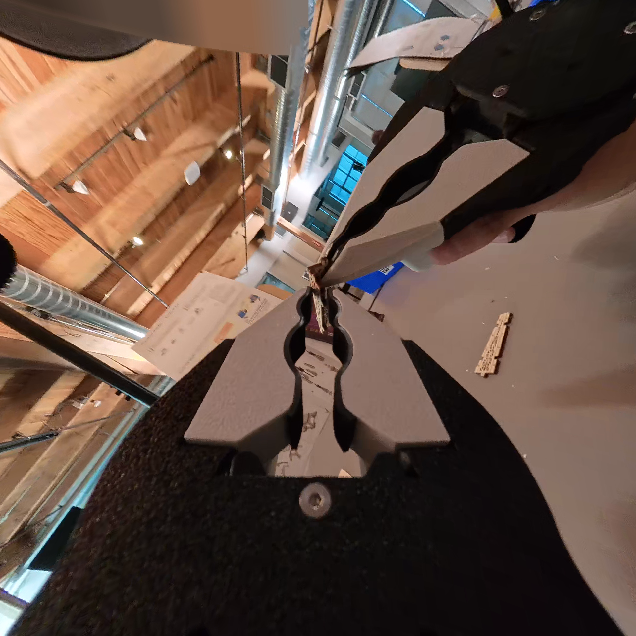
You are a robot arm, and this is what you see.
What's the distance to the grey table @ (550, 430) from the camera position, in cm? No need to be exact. 15 cm
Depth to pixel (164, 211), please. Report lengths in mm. 4018 mm
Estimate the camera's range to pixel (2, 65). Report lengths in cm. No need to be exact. 178 cm
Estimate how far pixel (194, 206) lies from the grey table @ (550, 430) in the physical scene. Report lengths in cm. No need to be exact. 533 cm
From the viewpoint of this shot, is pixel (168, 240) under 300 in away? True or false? True
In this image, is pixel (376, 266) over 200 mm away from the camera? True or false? False
